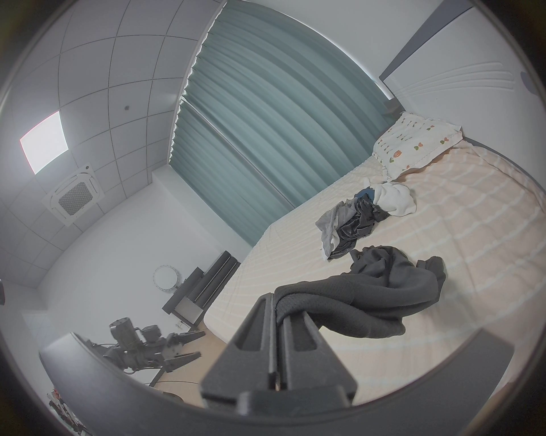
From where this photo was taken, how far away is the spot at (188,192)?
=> Roughly 298.8 centimeters
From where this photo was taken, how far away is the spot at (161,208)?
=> Roughly 282.3 centimeters
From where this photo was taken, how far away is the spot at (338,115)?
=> Roughly 123.4 centimeters
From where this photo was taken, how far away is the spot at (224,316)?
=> Roughly 89.7 centimeters
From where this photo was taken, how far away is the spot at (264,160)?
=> Roughly 192.8 centimeters
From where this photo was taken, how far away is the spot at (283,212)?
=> Roughly 233.9 centimeters
